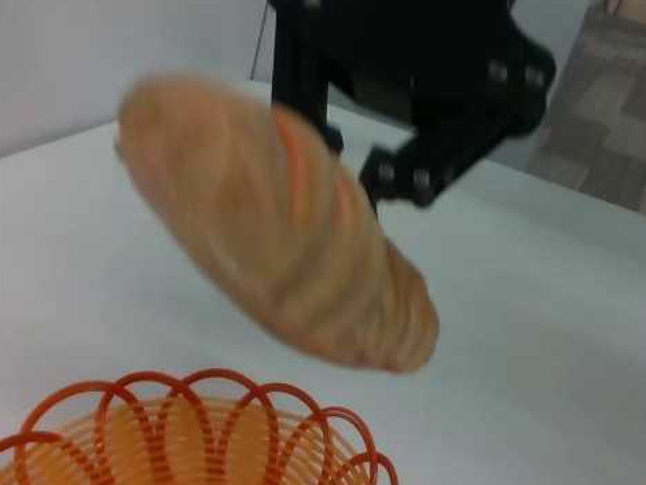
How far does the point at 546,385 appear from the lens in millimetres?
469

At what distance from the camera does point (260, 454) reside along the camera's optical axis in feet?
1.057

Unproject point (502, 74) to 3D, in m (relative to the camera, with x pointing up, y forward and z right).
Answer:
(0.042, 0.211, 0.045)

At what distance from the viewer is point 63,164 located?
58.3 centimetres

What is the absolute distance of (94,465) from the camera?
28.9 cm

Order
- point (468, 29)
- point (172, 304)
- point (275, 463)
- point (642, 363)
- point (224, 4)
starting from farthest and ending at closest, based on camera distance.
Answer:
point (224, 4) → point (642, 363) → point (172, 304) → point (275, 463) → point (468, 29)

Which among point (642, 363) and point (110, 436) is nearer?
point (110, 436)

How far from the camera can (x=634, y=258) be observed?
0.675m

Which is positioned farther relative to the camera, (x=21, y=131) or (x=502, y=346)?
(x=21, y=131)

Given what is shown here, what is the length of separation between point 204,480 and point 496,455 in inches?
6.10

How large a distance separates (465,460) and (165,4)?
1.478 feet

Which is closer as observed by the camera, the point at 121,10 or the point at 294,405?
the point at 294,405

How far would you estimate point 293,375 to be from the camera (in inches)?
16.55

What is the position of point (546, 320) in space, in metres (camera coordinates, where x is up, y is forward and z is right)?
(-0.051, 0.541, 0.144)

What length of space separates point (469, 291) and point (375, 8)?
35.7 cm

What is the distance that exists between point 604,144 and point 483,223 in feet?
8.910

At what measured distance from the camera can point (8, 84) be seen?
21.45 inches

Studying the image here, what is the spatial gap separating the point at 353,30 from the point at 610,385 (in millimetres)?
340

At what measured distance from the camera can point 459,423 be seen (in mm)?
417

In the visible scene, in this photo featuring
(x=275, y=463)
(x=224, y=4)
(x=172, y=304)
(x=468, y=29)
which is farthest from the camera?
(x=224, y=4)

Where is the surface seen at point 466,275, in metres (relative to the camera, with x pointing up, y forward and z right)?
(-0.023, 0.573, 0.098)

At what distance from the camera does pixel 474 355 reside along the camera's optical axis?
18.93 inches

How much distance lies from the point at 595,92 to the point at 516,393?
378.9 cm
